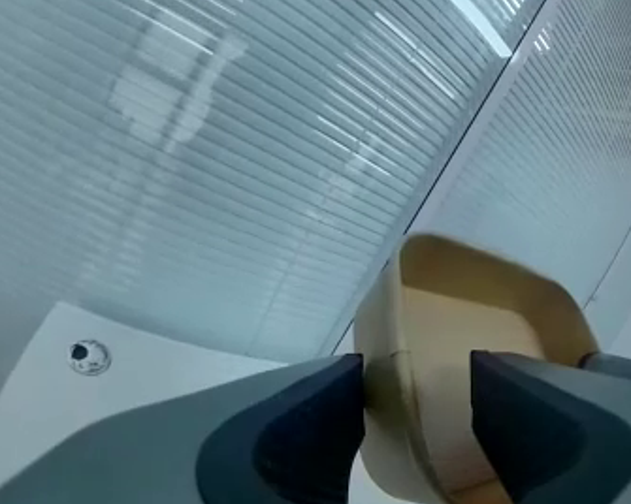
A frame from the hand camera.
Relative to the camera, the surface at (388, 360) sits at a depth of 0.087 m.
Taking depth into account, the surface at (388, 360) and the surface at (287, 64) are 0.424 m apart.
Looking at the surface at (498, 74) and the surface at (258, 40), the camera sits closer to the surface at (258, 40).
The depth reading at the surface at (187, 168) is 0.421 m.
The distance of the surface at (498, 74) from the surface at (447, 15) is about 0.159 m.
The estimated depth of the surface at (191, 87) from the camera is 0.368 m.
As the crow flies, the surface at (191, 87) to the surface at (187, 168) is 0.115 m.
